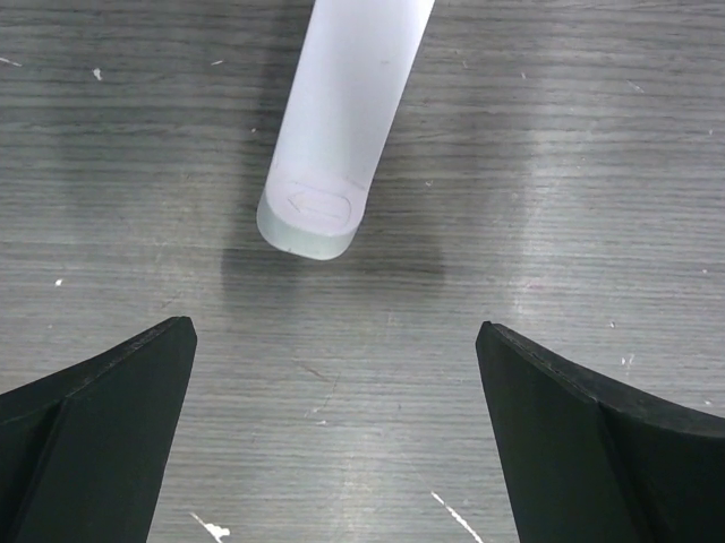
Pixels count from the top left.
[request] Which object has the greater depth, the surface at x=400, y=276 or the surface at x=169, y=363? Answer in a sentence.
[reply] I think the surface at x=400, y=276.
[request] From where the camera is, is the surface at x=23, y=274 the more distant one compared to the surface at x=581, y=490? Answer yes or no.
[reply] yes
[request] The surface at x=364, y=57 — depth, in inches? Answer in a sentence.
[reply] I'd say 5.0 inches.
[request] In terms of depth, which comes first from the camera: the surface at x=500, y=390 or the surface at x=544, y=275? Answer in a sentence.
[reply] It's the surface at x=500, y=390.
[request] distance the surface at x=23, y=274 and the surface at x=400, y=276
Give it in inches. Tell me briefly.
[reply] 5.2 inches or so.
